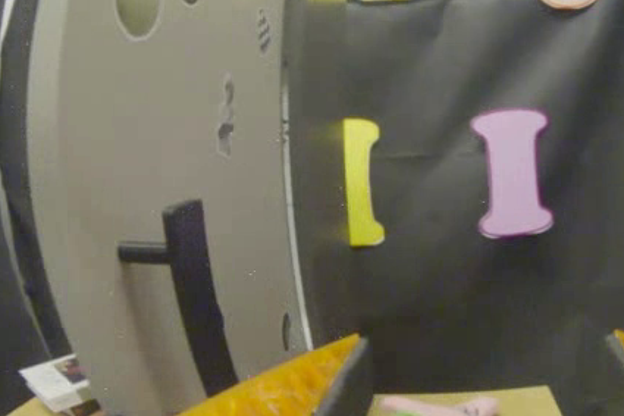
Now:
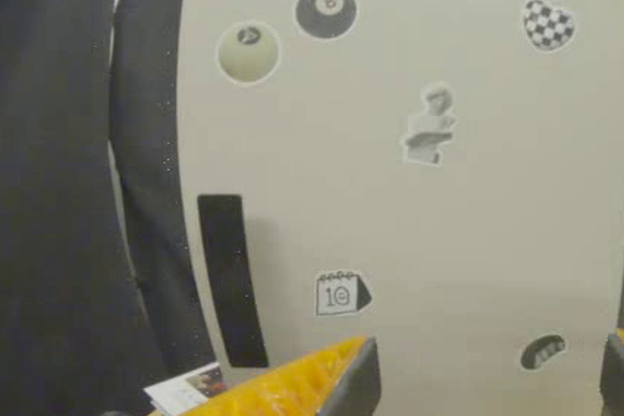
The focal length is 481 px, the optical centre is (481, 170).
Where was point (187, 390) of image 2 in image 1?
[54, 374]
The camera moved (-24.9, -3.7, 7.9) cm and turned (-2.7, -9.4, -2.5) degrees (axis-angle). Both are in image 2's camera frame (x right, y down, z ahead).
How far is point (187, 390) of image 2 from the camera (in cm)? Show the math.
Match in image 1: (54, 374)
Lens distortion: too large to triangulate
Depth by eye ≈ 63.7 cm
